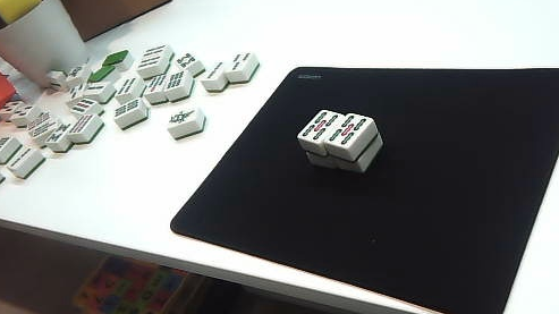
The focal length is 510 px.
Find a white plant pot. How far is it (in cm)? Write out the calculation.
Pixel: (43, 42)
Opposite edges: (11, 64), (72, 24)
Span in pixels = √((72 - 11)² + (64 - 24)²) = 73 px
Real span ≈ 12.9 cm
Depth = focal length · real span / span in pixels = 510 · 12.9 / 73 = 90.1 cm
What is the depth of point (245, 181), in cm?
57.5
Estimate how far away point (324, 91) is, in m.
0.641
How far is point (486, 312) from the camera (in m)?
0.372
